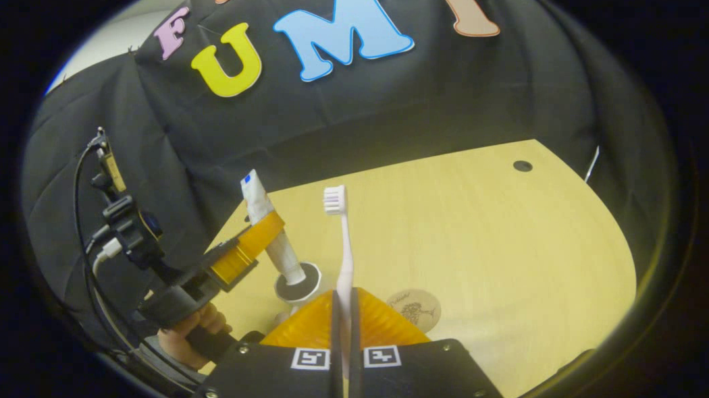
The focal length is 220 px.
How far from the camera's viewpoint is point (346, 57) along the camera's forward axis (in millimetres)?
483

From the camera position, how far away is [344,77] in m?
0.536

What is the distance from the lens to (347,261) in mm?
154

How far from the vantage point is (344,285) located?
137 mm

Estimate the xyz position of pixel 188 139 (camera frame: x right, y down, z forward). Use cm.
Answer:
(-76.2, -31.7, 75.3)

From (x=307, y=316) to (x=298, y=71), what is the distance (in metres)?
0.709

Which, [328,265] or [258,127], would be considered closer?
[328,265]

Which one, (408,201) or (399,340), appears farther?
(408,201)

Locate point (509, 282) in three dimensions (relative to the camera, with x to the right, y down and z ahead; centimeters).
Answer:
(23.8, 14.2, 24.3)

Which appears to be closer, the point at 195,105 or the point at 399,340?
the point at 399,340

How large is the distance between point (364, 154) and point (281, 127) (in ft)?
1.024

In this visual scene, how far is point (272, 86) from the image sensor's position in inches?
23.67

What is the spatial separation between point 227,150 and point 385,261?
31.47 inches

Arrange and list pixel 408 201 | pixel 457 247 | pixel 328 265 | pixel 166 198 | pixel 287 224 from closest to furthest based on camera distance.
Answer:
1. pixel 457 247
2. pixel 328 265
3. pixel 408 201
4. pixel 287 224
5. pixel 166 198

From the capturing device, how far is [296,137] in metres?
0.714

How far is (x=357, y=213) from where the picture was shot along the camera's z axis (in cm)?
52.6

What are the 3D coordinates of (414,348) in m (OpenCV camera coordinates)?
(0.025, 0.068, 0.065)

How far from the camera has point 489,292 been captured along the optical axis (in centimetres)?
24.8

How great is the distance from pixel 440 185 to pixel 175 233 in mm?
1093

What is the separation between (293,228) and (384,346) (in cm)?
51.2

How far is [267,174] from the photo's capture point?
2.739 feet

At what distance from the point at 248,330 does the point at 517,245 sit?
20.75 inches

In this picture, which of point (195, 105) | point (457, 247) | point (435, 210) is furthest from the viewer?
point (195, 105)
